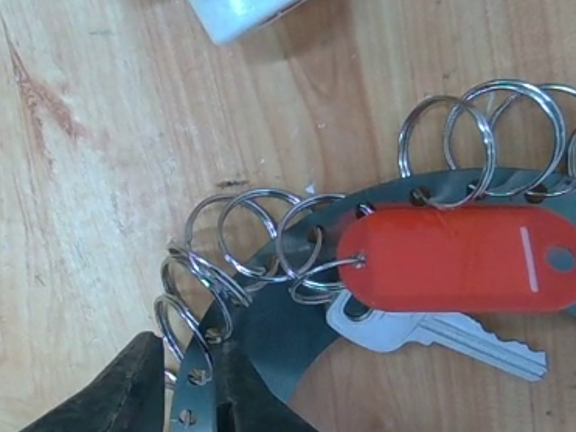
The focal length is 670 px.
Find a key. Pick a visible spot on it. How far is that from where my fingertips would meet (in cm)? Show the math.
Where the fingertips would meet: pixel (185, 353), depth ≈ 14.9 cm
Key: pixel (381, 331), depth ≈ 14.6 cm
Ahead = object depth − fingertip depth = 14.6 − 14.9 = -0.3 cm
Right of the fingertips ≈ 4.3 cm
Down from the fingertips ≈ -0.5 cm
Straight-line distance = √(ahead² + right² + down²) = √((-0.3)² + 4.3² + (-0.5)²) = 4.3 cm
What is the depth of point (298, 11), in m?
0.136
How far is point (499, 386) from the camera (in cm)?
15.5
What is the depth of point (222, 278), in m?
0.151
